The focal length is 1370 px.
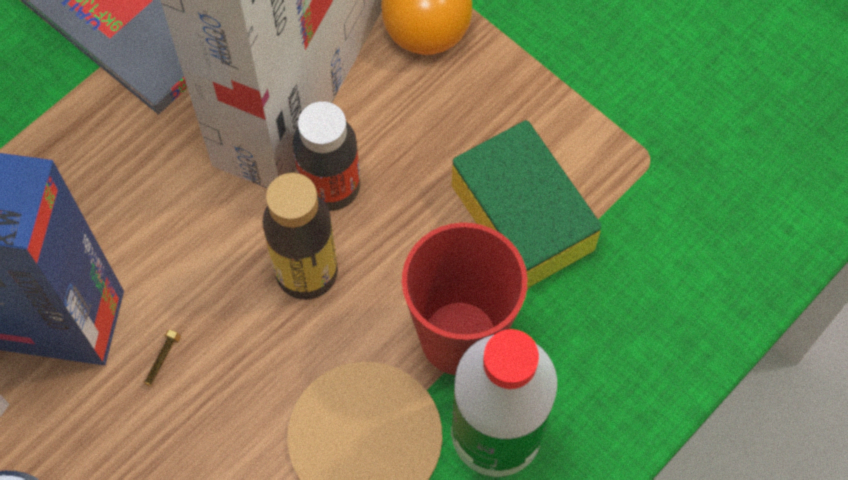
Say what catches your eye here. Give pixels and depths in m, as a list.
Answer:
- bolt [162, 355]: 0.898 m

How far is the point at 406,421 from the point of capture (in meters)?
0.884

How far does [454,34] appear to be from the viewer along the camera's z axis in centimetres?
96.1

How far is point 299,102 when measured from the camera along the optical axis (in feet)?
2.963

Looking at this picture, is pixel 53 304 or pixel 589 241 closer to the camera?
pixel 53 304

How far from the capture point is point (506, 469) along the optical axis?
2.818 feet

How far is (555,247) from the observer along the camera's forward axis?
35.15 inches

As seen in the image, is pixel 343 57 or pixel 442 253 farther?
pixel 343 57

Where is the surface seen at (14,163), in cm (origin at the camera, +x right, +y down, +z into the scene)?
(-22.1, -4.1, 74.0)

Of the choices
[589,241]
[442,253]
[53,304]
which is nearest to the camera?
[53,304]

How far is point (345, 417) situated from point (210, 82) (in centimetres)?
23.0

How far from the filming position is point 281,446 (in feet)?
2.890

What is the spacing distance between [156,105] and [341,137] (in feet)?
0.546

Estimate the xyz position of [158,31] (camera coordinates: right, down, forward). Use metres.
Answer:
(-0.191, -0.150, 0.986)

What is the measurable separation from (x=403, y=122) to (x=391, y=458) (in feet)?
0.802

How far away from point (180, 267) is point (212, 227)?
0.036 m

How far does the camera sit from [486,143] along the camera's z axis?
923mm

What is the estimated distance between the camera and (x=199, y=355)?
905 millimetres
